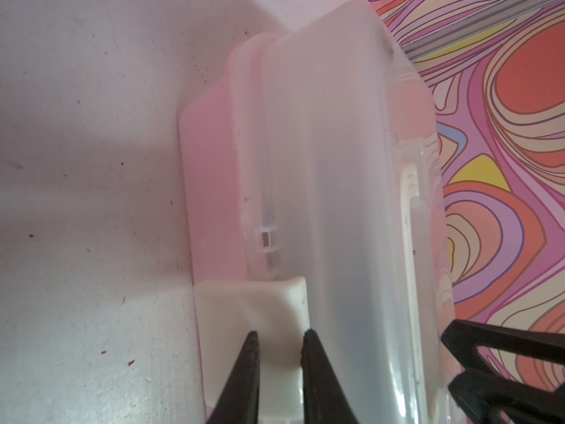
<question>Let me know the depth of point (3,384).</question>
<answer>10.6 centimetres, roughly.</answer>
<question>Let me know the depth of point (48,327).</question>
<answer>11.7 centimetres, roughly.</answer>
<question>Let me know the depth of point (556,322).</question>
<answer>53.8 centimetres, roughly.</answer>
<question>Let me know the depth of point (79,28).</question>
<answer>13.0 centimetres, roughly.</answer>
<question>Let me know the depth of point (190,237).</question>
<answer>17.0 centimetres, roughly.</answer>
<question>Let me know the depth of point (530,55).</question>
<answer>55.2 centimetres, roughly.</answer>
